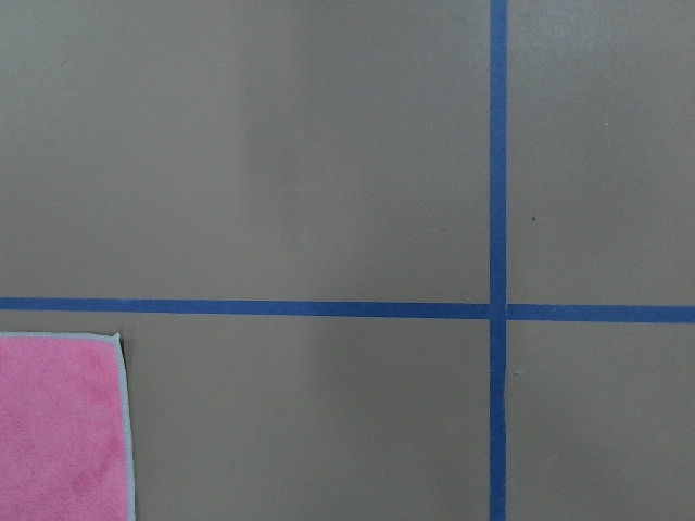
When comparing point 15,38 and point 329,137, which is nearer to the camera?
point 329,137

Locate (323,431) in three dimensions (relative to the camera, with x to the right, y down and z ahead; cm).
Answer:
(-1.7, 11.9, 34.4)

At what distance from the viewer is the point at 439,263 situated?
0.32 metres

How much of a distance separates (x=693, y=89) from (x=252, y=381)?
33.1 centimetres

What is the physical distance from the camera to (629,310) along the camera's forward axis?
296 millimetres

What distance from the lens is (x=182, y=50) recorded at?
1.191 ft

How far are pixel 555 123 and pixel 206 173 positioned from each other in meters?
0.23

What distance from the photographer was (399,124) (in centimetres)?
32.6

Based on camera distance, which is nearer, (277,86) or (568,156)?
(568,156)

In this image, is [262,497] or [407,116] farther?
[262,497]

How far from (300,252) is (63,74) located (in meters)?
0.24

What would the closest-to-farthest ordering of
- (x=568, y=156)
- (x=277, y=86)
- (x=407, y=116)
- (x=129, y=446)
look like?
(x=568, y=156) → (x=407, y=116) → (x=277, y=86) → (x=129, y=446)

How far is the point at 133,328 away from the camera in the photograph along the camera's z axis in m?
0.38

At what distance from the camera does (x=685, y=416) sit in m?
0.29

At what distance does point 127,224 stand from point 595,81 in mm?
333

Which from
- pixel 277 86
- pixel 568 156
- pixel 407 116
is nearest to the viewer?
pixel 568 156

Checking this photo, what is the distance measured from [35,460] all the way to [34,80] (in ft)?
0.99

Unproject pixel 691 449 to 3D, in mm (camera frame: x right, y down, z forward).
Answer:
(200, 112, 290)

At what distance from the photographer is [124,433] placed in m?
0.38

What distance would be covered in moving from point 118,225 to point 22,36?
17.6 centimetres

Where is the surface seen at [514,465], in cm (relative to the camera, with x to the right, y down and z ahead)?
(10.5, 13.0, 31.4)

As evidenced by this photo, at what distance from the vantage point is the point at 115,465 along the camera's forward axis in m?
0.38

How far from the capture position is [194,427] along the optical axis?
367mm
